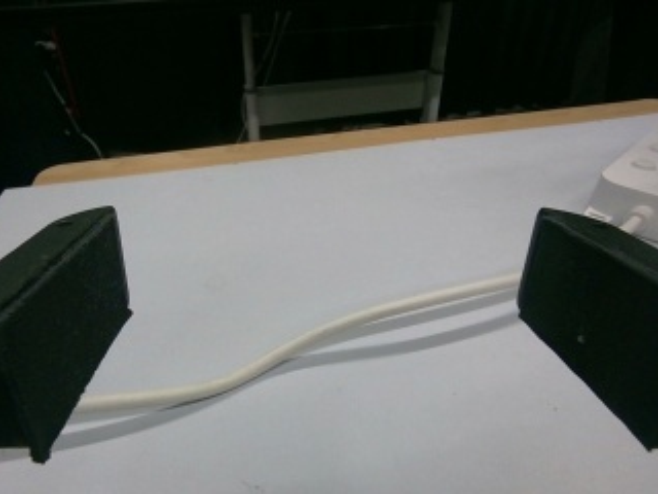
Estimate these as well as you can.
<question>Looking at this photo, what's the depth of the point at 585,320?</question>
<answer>8.7 cm</answer>
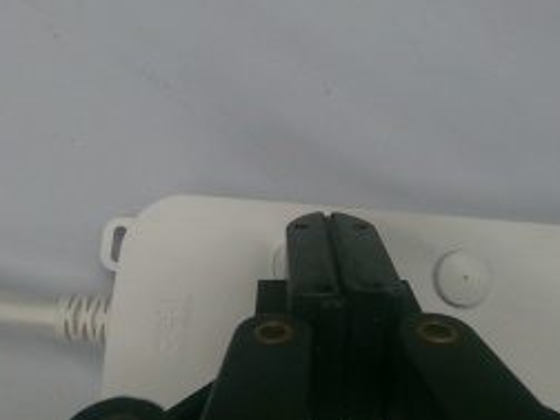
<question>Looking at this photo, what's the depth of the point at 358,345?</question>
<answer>7.4 cm</answer>
